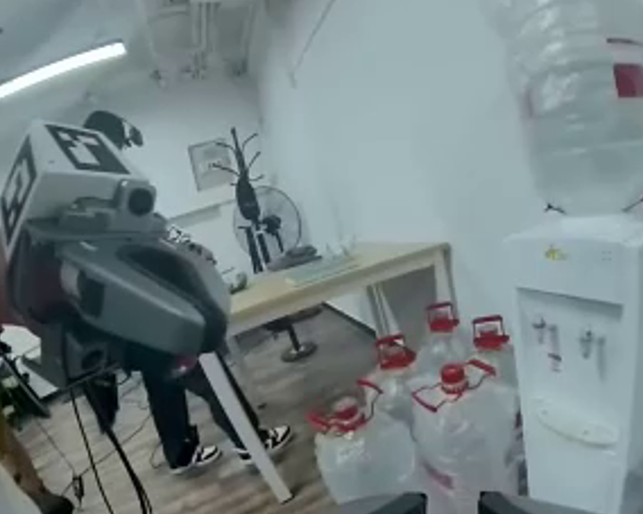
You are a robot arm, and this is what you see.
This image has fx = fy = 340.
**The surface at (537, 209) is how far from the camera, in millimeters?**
roughly 817 millimeters

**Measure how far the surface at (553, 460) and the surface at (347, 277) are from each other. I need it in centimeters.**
roughly 88.1 centimeters

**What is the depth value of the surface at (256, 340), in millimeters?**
roughly 3472 millimeters

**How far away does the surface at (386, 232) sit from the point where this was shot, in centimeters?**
roughly 180.1 centimeters

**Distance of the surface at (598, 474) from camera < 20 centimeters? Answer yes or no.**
no

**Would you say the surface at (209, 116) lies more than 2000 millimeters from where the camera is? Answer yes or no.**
yes

